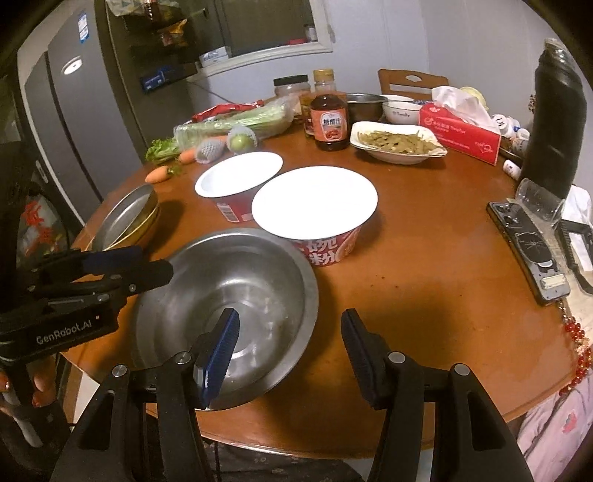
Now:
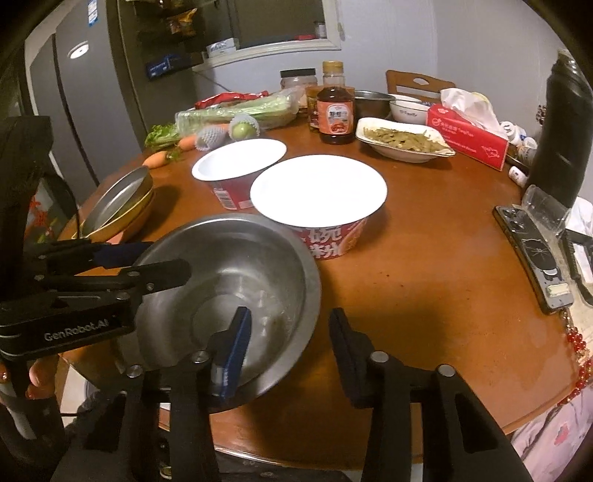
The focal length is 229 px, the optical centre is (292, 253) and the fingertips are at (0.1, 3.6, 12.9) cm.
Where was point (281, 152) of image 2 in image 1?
[278, 165]
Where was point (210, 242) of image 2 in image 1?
[216, 256]
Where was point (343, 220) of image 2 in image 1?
[337, 231]
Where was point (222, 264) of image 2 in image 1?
[229, 275]
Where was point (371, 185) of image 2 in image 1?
[363, 194]
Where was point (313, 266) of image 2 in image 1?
[311, 273]
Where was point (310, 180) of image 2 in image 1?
[306, 192]
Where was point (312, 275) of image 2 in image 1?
[311, 282]
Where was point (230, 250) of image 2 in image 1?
[236, 262]
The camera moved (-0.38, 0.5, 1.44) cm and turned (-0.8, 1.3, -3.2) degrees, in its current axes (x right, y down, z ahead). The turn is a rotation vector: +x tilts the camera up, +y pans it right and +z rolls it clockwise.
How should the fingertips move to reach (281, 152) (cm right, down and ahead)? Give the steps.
In image 1: (278, 165)
Lens distortion: small
With the camera's turn undone = (278, 165) rotated by (0.8, -1.3, 3.2) degrees = (278, 160)
Shift in y = 160 - 152 = 8 px, too small to triangulate
Estimated depth ≈ 23.1 cm
Right of the camera ≈ -1.2 cm
Down from the camera ≈ -10.9 cm
Offset = (right, down, depth) - fingertips = (-1.2, -10.9, 23.1) - (0.1, 3.6, 12.9) = (-1.3, -14.5, 10.2) cm
If I closed now, would that point be between the fingertips? no
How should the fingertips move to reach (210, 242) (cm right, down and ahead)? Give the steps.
In image 1: (216, 256)
Lens distortion: small
With the camera's turn undone = (216, 256) rotated by (0.8, -1.3, 3.2) degrees = (210, 248)
Shift in y = 248 - 242 = 6 px, too small to triangulate
Estimated depth ≈ 17.9 cm
Right of the camera ≈ -6.7 cm
Down from the camera ≈ -0.9 cm
Offset = (right, down, depth) - fingertips = (-6.7, -0.9, 17.9) - (0.1, 3.6, 12.9) = (-6.8, -4.5, 5.0) cm
If I closed now, would that point be between the fingertips? no
